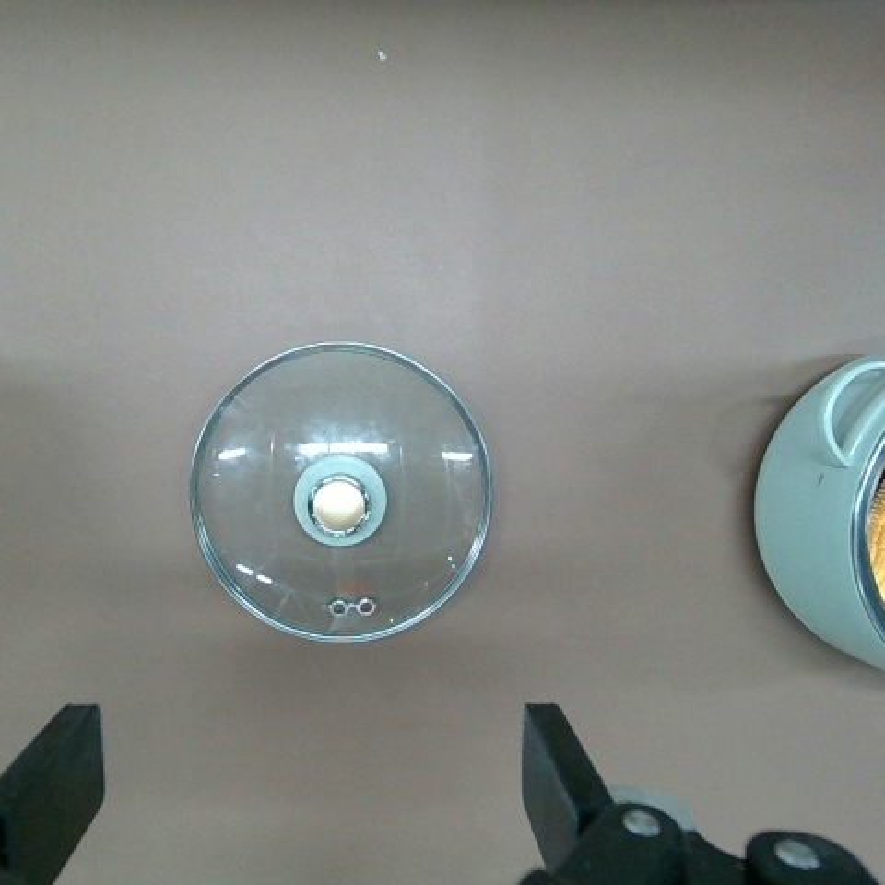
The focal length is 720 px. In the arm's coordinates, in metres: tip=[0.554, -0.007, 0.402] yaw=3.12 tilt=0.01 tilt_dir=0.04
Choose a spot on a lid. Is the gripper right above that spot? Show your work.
Lid: at (340, 478)
Where the gripper would land: (352, 494)
Offset right in the image ≈ -0.009 m
Offset up in the image ≈ 0.010 m
Image right, in the arm's axes = (cos(yaw), sin(yaw)) = (cos(3.12), sin(3.12)) = (-1.000, 0.022)
Image up, in the arm's axes = (-sin(yaw), cos(yaw)) = (-0.022, -1.000)
Move = offset right × image right + offset up × image up = -0.009 × (-1.000, 0.022) + 0.010 × (-0.022, -1.000) = (0.009, -0.010) m
New position = tip + move = (0.554, -0.007) + (0.009, -0.010) = (0.563, -0.017) m
Length of the move = √(0.009² + (-0.010)²) = 0.013 m
Lined up (within 0.02 m)? 0.013 < 0.02, so yes
